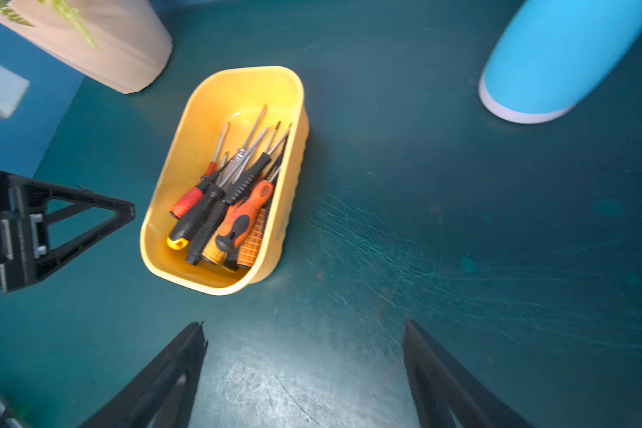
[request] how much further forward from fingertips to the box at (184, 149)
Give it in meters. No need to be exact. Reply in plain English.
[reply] Measured along the approach axis, the fingertips are short of the box at (184, 149) by 0.26 m.
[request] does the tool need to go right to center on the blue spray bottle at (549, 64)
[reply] Yes
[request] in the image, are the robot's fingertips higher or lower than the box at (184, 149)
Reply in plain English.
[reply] In the image, the robot's fingertips appear lower than the box at (184, 149).
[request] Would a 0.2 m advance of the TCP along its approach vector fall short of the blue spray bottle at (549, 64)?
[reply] No
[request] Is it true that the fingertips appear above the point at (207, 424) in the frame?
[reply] Yes.
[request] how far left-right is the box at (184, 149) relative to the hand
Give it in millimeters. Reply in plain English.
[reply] To line the gripper up with the box at (184, 149), it needs to move 151 mm to the left.
